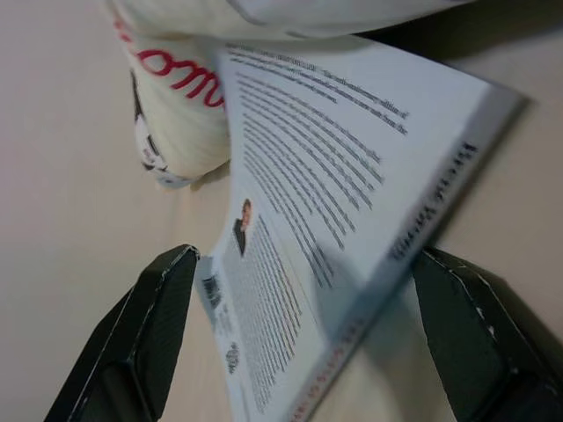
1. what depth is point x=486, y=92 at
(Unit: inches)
3.1 inches
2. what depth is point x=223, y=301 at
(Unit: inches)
9.6 inches
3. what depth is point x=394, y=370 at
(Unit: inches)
4.1 inches
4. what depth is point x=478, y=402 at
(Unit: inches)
2.8 inches
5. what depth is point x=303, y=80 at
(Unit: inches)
5.2 inches
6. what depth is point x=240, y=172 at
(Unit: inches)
8.5 inches
